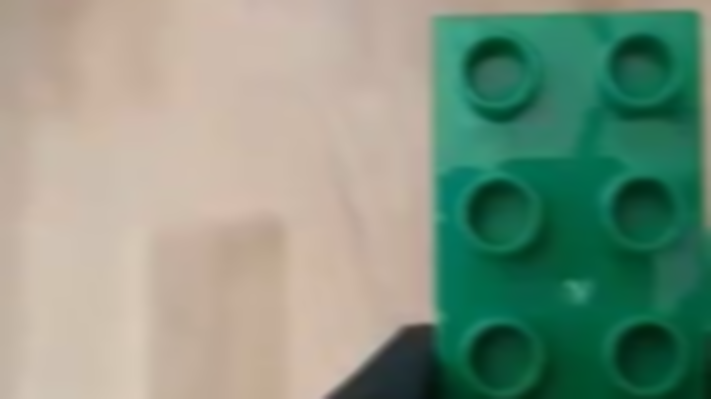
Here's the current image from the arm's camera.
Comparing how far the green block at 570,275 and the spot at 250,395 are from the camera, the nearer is the green block at 570,275.
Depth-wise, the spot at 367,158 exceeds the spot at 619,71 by 187 mm.
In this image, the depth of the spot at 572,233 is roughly 96 mm.
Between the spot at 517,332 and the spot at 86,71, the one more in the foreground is the spot at 517,332.
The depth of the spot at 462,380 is 98 mm.
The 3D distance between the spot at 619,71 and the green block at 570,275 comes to 27 mm.
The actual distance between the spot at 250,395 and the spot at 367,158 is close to 89 mm.
